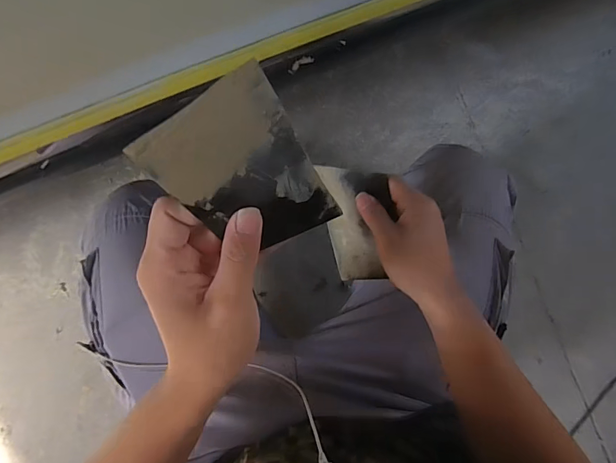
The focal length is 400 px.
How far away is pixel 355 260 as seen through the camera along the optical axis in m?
0.438

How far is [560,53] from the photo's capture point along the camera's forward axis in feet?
2.722

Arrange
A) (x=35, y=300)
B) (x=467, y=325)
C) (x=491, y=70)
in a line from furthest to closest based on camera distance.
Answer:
(x=491, y=70), (x=35, y=300), (x=467, y=325)

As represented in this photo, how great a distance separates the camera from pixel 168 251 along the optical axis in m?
0.231

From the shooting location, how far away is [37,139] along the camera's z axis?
0.329 meters

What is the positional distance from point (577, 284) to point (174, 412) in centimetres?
84.1

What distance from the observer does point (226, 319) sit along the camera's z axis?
23.7 cm

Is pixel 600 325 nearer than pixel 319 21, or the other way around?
pixel 319 21

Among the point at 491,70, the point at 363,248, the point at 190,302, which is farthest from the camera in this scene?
the point at 491,70

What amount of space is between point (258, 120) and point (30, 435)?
0.840m

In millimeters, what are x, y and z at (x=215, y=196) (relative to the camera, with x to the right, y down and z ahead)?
(-52, -20, 227)

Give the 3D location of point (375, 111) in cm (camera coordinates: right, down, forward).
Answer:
(14.0, -24.9, 82.0)

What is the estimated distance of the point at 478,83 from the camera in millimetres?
835

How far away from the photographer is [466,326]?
14.04 inches

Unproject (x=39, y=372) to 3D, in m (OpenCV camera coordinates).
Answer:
(-0.489, 0.256, 0.751)

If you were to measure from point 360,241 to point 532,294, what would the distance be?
0.609 m

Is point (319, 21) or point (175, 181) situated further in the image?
point (319, 21)

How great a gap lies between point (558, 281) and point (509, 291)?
1.468ft

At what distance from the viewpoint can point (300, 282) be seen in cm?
80.2

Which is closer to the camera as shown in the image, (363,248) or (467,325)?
(467,325)

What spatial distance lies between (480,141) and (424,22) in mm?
270

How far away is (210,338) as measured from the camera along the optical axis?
0.238 m

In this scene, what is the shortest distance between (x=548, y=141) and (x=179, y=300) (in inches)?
34.68
